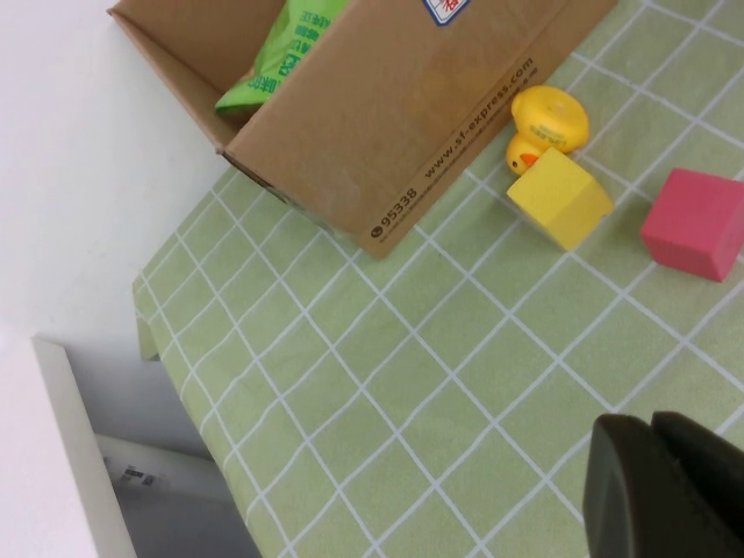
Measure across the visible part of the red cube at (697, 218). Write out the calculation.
Actual size ≈ 5.0 cm
Opposite edges: (682, 270), (711, 176)
Size in the image = √((711 − 682)² + (270 − 176)²) = 98 px
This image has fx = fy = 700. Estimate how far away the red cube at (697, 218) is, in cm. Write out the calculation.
Distance from the camera = focal length × actual size / size in the image = 700 × 5.0 / 98 = 35.7 cm
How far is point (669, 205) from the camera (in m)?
0.347
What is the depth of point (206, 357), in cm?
54.4
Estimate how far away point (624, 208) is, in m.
0.400
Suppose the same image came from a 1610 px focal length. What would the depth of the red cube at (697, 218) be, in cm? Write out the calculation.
Distance from the camera = focal length × actual size / size in the image = 1610 × 5.0 / 98 = 82.1 cm
